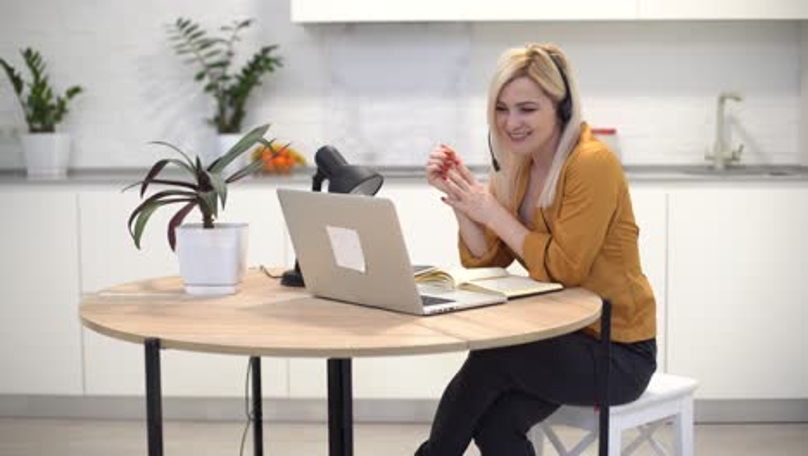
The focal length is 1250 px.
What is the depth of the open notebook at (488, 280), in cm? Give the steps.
Opposite edges: (415, 267), (559, 290)
Physical size ≈ 30.5 cm
Size in the image = √((559 − 415)² + (290 − 267)²) = 146 px
Distance = focal length × physical size ÷ size in the image = 1250 × 30.5 ÷ 146 = 261.1 cm
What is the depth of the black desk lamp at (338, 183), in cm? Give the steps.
Opposite edges: (350, 163), (283, 285)
Physical size ≈ 29.1 cm
Size in the image = √((350 − 283)² + (285 − 163)²) = 139 px
Distance = focal length × physical size ÷ size in the image = 1250 × 29.1 ÷ 139 = 261.7 cm
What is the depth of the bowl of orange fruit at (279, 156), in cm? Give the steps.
Opposite edges: (251, 158), (304, 158)
Physical size ≈ 19.1 cm
Size in the image = 304 − 251 = 53 px
Distance = focal length × physical size ÷ size in the image = 1250 × 19.1 ÷ 53 = 450.5 cm
